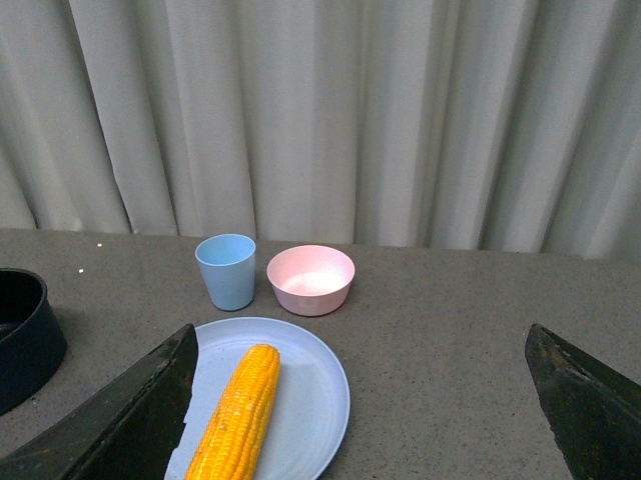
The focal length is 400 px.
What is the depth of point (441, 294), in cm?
57.0
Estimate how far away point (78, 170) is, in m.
0.658
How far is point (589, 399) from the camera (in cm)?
7.7
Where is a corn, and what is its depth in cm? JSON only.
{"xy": [227, 450], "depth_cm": 31.2}
